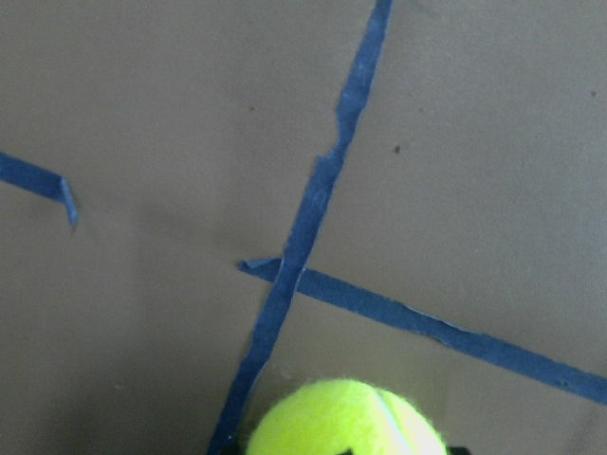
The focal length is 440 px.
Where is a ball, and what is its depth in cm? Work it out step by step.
Pixel: (336, 416)
Edges: (264, 417), (424, 417)
Apparent span = 424 - 264 = 160 px
True span ~ 5.1 cm
Distance = focal length * true span / apparent span = 440 * 5.1 / 160 = 14.0 cm
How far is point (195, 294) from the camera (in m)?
0.170
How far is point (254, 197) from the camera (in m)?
0.167
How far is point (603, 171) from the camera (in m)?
0.165
